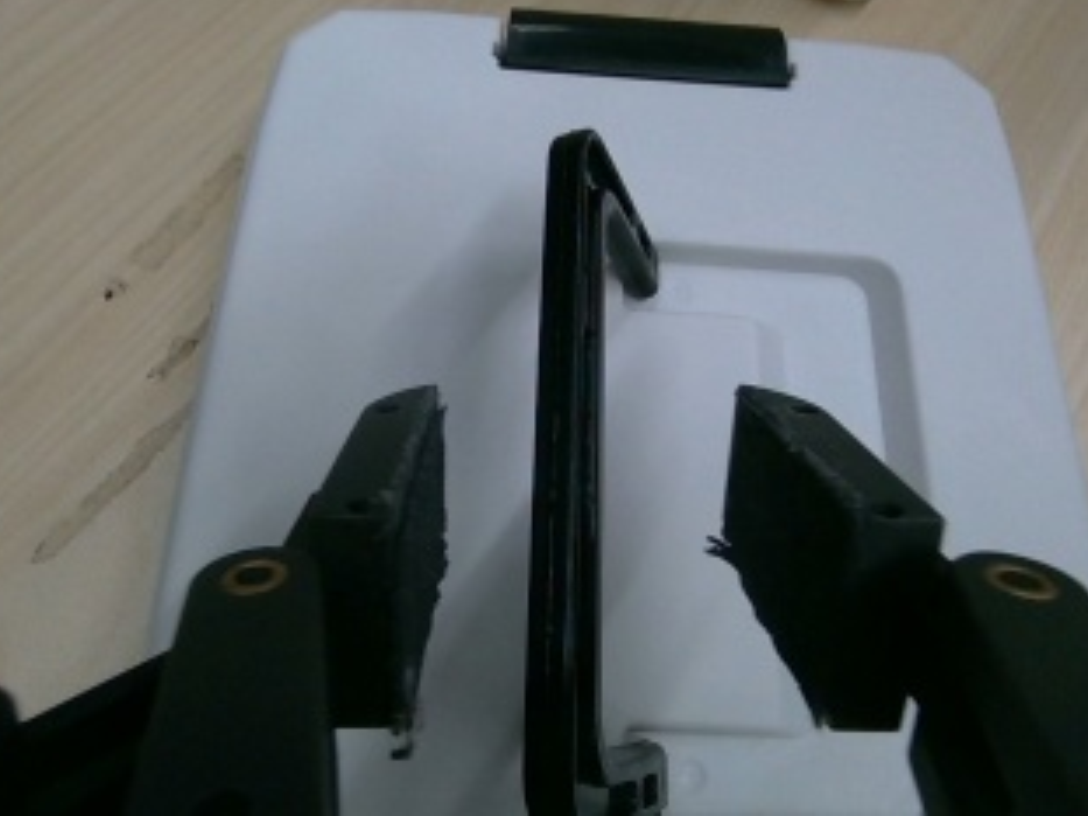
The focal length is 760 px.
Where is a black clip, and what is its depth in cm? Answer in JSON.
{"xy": [645, 43], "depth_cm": 17.9}
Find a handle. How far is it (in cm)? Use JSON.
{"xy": [571, 411], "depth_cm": 10.6}
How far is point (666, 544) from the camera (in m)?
0.143
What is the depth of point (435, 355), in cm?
15.5
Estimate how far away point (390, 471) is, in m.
0.082
